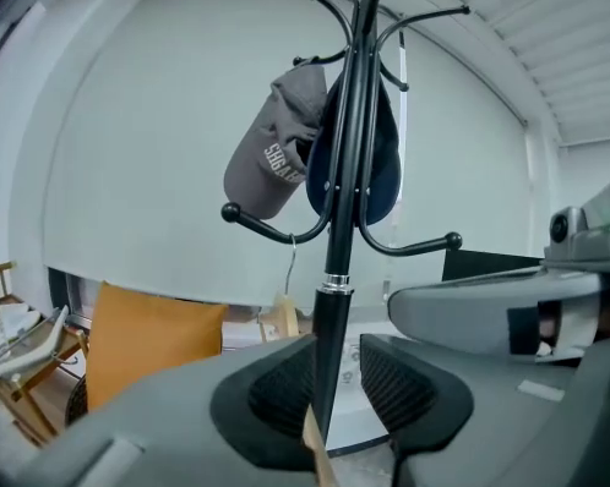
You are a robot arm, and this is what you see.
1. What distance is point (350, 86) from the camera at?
Approx. 21.5 centimetres.
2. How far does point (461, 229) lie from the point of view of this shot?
Approx. 79.4 centimetres.
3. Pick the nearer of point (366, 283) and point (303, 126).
Point (303, 126).
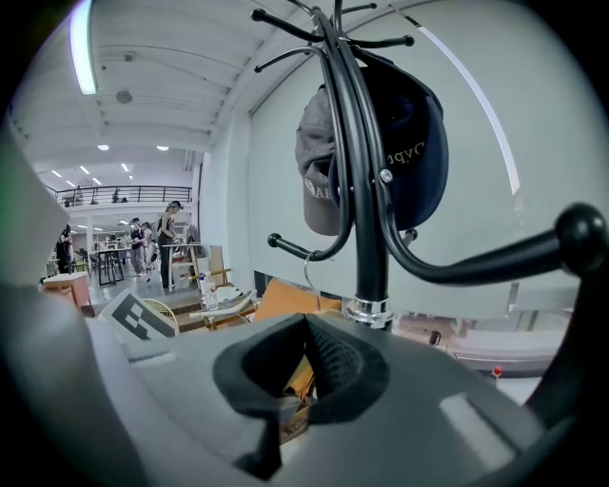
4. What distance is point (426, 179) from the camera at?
Approx. 9.4 centimetres.
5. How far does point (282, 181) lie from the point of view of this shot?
Approx. 94.7 centimetres.
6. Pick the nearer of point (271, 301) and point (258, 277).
Point (271, 301).
